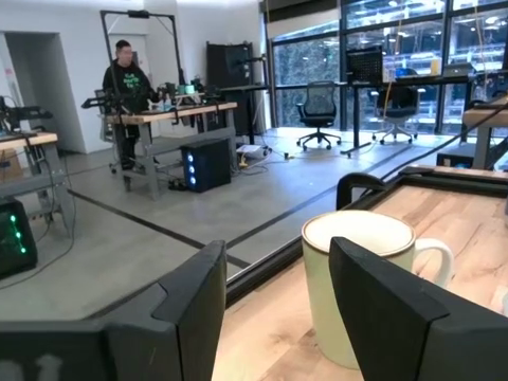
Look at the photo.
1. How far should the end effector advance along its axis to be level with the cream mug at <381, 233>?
6.4 inches
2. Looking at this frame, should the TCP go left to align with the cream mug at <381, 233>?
no
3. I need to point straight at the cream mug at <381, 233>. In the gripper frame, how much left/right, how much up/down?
4.1 inches right, 2.9 inches down
